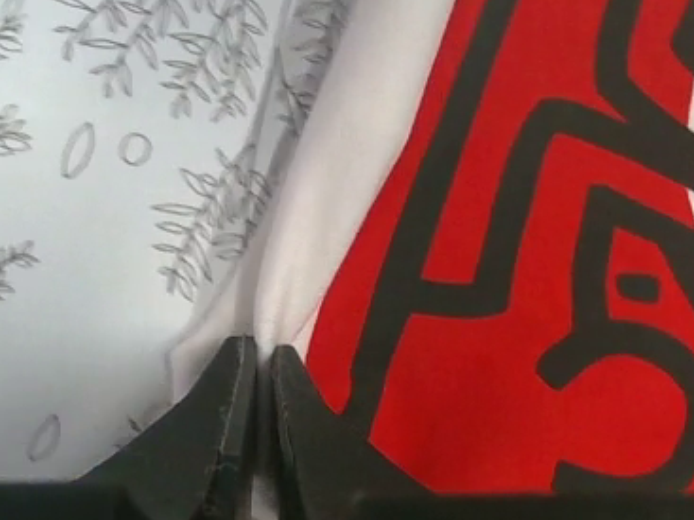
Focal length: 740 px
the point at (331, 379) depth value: 157 millimetres
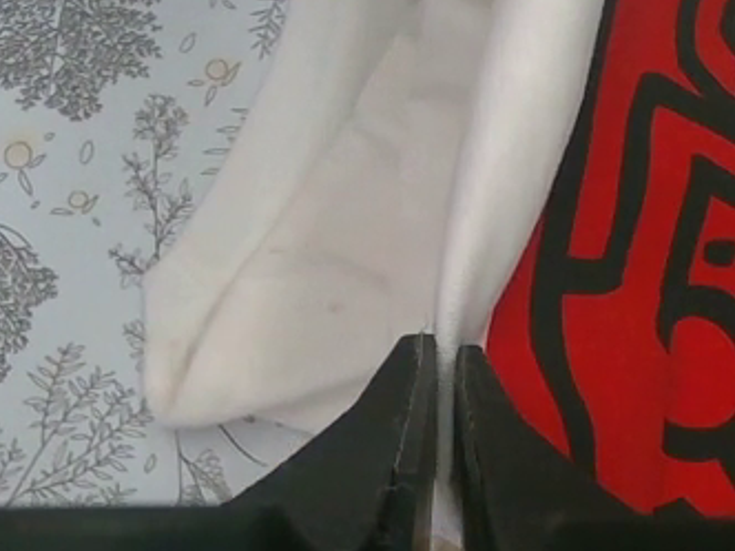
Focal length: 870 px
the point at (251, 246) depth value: 290 millimetres
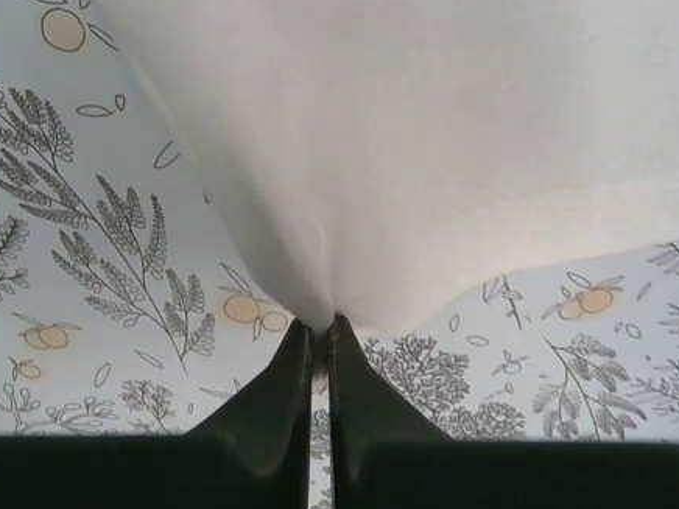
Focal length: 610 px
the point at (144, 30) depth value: 126 millimetres
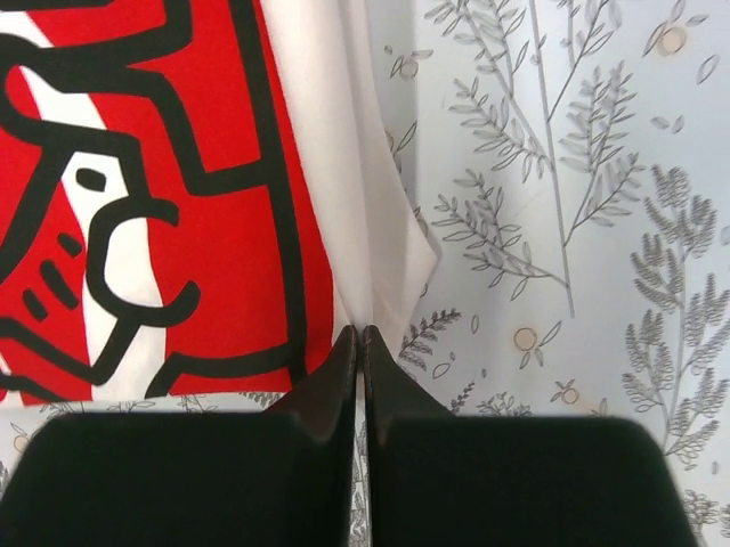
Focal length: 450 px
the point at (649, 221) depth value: 151 millimetres
